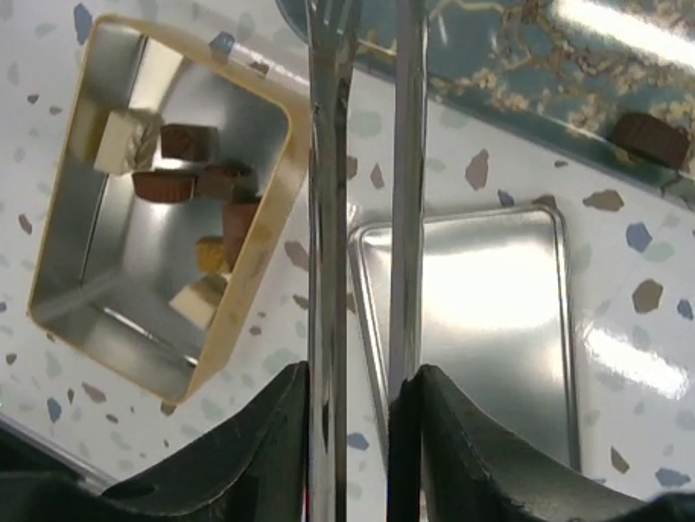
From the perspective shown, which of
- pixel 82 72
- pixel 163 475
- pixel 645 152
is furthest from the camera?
pixel 82 72

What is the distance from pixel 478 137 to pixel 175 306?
198mm

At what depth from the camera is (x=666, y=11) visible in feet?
0.89

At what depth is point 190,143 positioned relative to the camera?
340 mm

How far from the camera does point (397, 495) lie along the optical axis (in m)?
0.12

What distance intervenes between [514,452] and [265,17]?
297 mm

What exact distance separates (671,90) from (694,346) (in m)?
0.13

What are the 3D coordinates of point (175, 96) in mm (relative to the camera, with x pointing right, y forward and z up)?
(-98, 353, 93)

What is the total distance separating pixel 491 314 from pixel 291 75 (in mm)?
172

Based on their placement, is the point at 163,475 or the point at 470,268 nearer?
the point at 163,475

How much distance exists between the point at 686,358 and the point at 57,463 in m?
0.45

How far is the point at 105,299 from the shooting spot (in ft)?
1.33

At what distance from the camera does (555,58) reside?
28.8cm

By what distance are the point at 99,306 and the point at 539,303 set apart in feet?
0.93

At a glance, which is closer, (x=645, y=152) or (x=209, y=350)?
(x=645, y=152)

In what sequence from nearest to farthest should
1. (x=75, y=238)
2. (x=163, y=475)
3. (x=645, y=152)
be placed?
(x=163, y=475)
(x=645, y=152)
(x=75, y=238)

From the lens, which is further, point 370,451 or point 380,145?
point 370,451

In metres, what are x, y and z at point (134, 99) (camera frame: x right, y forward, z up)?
(-0.123, 0.358, 0.093)

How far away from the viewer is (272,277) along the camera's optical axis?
14.50 inches

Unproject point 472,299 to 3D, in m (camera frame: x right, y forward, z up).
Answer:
(0.071, 0.336, -0.022)

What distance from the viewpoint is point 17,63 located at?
0.38 meters

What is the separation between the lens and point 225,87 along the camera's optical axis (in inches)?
13.48

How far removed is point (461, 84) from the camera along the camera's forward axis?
11.95 inches
